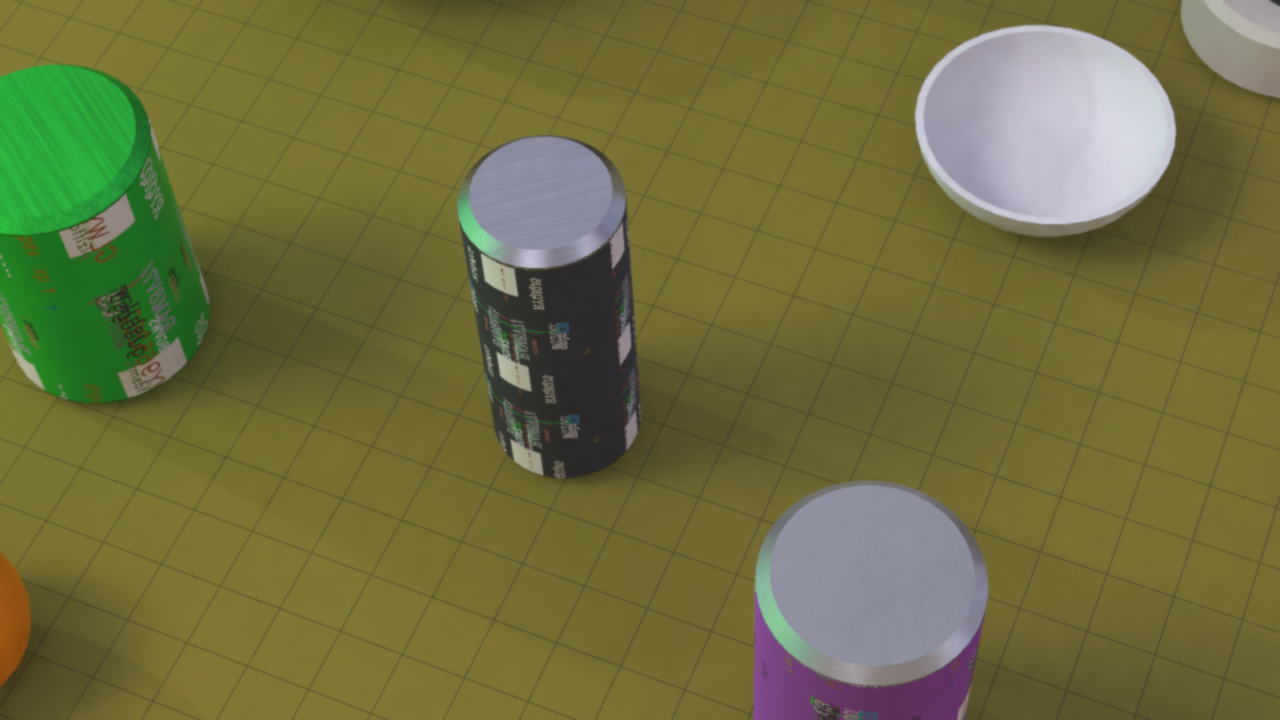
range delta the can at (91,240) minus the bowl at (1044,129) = -0.13 metres
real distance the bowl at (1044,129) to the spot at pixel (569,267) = 0.26 metres
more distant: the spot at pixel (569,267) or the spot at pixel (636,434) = The spot at pixel (636,434)
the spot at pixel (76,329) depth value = 0.78 metres
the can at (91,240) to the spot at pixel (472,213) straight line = 0.14 metres
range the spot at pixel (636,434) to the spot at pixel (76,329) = 0.20 metres
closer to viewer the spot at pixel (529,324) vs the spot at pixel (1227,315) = The spot at pixel (529,324)
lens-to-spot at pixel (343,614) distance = 0.77 metres
